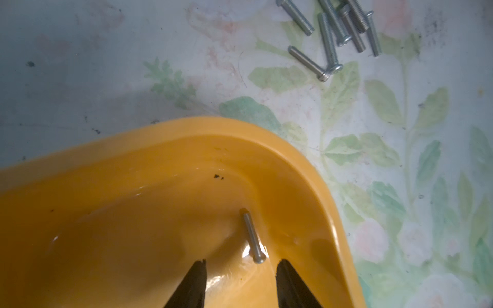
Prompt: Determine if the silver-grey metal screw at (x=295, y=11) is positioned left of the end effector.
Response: No.

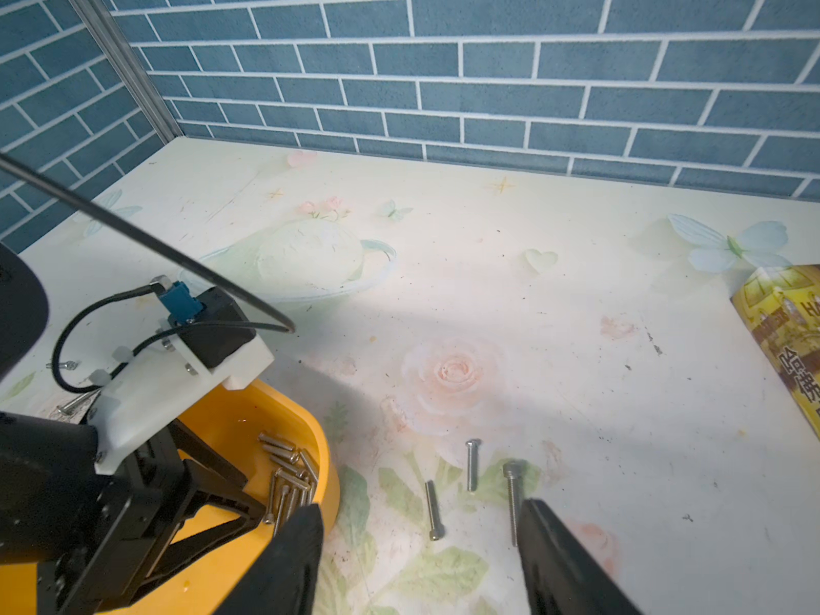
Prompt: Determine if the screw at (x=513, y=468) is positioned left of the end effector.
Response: No.

